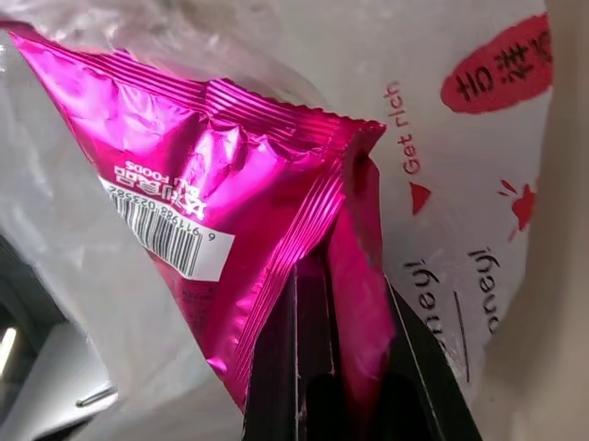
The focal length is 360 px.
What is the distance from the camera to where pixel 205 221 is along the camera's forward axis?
0.338ft

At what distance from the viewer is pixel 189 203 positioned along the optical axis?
10.4 cm

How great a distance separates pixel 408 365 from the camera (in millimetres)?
61

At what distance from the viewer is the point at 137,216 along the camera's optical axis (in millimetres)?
119

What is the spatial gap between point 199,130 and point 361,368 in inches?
2.77

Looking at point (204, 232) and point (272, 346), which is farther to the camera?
point (204, 232)

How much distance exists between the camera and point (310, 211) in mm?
85

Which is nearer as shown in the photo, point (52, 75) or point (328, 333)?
point (328, 333)

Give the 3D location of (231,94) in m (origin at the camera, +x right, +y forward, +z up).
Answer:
(-0.015, 0.093, 0.032)

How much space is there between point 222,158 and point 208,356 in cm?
6.5

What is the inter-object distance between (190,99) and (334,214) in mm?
50

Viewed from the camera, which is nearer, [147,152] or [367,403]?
[367,403]

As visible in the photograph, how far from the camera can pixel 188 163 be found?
10.1cm

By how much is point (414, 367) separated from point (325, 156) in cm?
4.8

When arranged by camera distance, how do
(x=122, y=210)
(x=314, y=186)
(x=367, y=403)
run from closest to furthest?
(x=367, y=403)
(x=314, y=186)
(x=122, y=210)

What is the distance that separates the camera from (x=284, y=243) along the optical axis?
0.092 m

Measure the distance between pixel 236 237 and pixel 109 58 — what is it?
6.2 cm

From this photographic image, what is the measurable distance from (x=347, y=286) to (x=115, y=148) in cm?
8.1

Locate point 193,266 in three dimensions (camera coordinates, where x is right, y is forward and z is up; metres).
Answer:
(-0.029, 0.112, -0.014)

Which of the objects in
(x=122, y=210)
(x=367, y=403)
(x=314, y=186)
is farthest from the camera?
(x=122, y=210)

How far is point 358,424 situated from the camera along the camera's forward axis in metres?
0.063

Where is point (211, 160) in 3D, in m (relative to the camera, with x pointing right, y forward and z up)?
(-0.021, 0.097, 0.016)

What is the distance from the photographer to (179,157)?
101 millimetres
